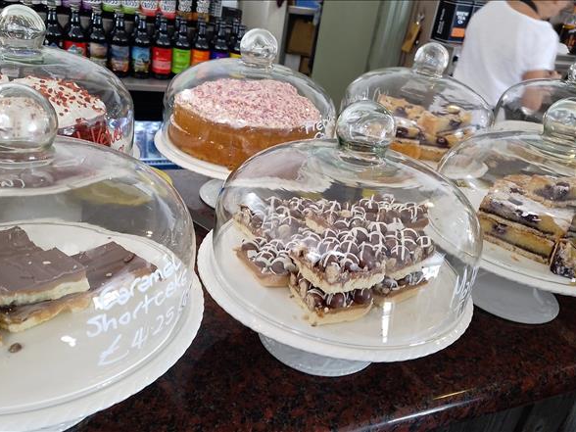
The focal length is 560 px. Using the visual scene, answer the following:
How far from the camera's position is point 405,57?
16.9ft

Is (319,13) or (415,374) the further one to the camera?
(319,13)

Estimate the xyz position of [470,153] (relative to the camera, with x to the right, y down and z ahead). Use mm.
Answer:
(559, -192, 1716)

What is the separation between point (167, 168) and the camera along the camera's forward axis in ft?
8.69

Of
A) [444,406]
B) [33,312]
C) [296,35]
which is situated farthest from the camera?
[296,35]

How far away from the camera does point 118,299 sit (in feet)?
3.20

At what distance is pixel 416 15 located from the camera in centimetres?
491

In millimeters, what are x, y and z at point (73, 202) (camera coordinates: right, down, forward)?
(-379, -24, 986)

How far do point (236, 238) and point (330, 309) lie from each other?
0.32 meters

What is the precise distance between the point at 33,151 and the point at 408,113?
1632mm

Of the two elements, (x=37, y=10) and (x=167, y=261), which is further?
(x=37, y=10)

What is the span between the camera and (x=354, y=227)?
1236 mm

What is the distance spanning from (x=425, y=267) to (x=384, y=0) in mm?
4503

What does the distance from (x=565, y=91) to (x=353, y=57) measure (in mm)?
3332

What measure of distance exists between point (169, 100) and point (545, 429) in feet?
5.40

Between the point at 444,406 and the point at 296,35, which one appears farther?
the point at 296,35

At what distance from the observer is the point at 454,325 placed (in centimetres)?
120

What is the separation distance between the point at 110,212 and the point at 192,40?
260 centimetres

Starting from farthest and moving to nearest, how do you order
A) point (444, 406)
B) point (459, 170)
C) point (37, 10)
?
point (37, 10) > point (459, 170) > point (444, 406)

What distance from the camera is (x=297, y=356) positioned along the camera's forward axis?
1215 mm

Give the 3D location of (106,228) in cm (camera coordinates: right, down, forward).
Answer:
(-35, 2, 106)

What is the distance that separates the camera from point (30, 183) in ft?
3.03

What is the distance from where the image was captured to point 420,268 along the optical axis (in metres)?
1.26
